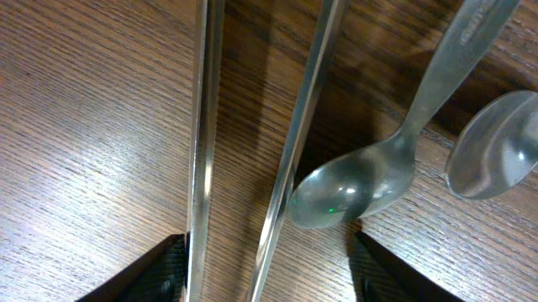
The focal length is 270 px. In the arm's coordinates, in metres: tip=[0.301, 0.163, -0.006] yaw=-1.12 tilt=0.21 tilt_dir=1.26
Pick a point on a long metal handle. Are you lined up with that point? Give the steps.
Long metal handle: at (197, 226)
Where the gripper would land: (269, 238)
Error right in the picture: about -0.026 m
Error up in the picture: about 0.003 m
Picture right, in the arm's axes = (cos(yaw), sin(yaw)) = (cos(-1.12), sin(-1.12)) = (0.436, -0.900)
Picture up, in the arm's axes = (-sin(yaw), cos(yaw)) = (0.900, 0.436)
Move = error right * picture right + error up * picture up = -0.026 * (0.436, -0.900) + 0.003 * (0.900, 0.436) = (-0.009, 0.025) m
Target = tip + move = (0.301, 0.163) + (-0.009, 0.025) = (0.292, 0.188) m
Distance to move = sqrt((-0.009)^2 + 0.025^2) = 0.027 m
Lined up (within 0.02 m)? 0.027 >= 0.02, so no
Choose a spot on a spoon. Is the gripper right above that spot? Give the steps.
Spoon: at (493, 155)
Where the gripper would land: (269, 238)
Error right in the picture: about 0.061 m
Error up in the picture: about 0.039 m
Picture right, in the arm's axes = (cos(yaw), sin(yaw)) = (cos(-1.12), sin(-1.12)) = (0.436, -0.900)
Picture up, in the arm's axes = (-sin(yaw), cos(yaw)) = (0.900, 0.436)
Move = error right * picture right + error up * picture up = 0.061 * (0.436, -0.900) + 0.039 * (0.900, 0.436) = (0.062, -0.038) m
Target = tip + move = (0.301, 0.163) + (0.062, -0.038) = (0.363, 0.125) m
Distance to move = sqrt(0.062^2 + (-0.038)^2) = 0.073 m
Lined up (within 0.02 m)? 0.073 >= 0.02, so no
